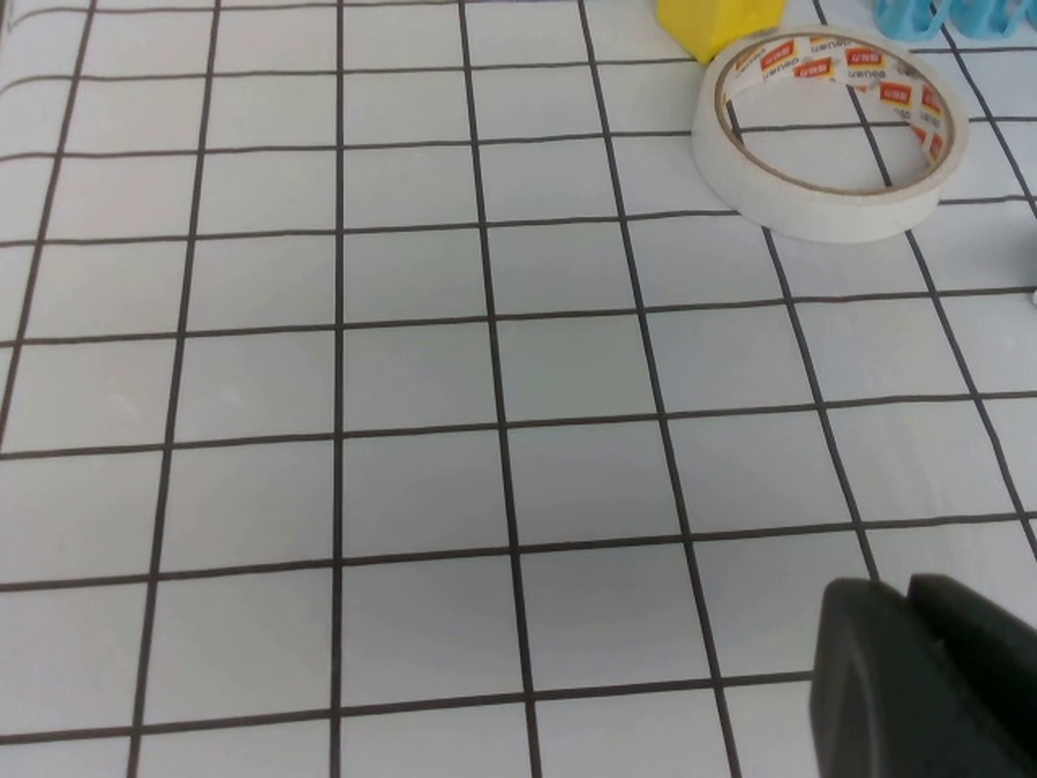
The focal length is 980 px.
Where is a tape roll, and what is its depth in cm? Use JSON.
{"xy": [801, 209], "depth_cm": 33.8}
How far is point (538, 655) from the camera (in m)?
0.262
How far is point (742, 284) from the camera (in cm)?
33.4
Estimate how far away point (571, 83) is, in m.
0.389
